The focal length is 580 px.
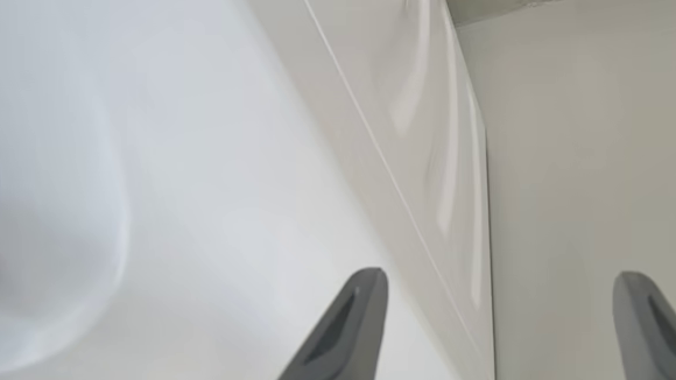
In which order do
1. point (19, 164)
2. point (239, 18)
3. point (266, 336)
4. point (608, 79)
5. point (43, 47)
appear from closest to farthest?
1. point (239, 18)
2. point (43, 47)
3. point (19, 164)
4. point (266, 336)
5. point (608, 79)

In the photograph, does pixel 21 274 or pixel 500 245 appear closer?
pixel 21 274

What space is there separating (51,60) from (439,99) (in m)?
0.287

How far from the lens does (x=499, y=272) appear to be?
0.553 metres

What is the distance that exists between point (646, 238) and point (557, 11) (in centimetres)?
52.5

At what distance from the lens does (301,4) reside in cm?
25.5

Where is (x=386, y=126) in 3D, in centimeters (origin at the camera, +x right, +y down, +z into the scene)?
(2.8, -3.5, 32.9)

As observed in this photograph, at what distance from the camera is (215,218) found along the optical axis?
0.291 m

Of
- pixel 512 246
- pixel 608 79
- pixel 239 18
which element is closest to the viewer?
pixel 239 18

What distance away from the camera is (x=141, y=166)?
27.5 cm

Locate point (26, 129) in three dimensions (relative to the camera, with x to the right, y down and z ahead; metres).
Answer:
(-0.136, -0.027, 0.296)

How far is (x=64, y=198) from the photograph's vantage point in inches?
12.68

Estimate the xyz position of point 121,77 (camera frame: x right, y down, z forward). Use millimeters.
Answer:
(-79, -42, 244)

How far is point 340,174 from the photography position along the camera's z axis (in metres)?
0.263

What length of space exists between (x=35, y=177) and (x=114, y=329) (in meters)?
0.102

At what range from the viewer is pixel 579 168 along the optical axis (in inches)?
24.11

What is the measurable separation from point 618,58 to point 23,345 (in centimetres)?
71.0

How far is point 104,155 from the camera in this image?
28.3 cm

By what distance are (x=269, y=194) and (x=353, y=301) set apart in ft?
0.601

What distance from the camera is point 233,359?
37.8cm

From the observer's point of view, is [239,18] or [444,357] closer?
[239,18]

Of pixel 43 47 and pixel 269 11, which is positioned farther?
pixel 43 47

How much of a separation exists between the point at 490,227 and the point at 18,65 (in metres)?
0.449
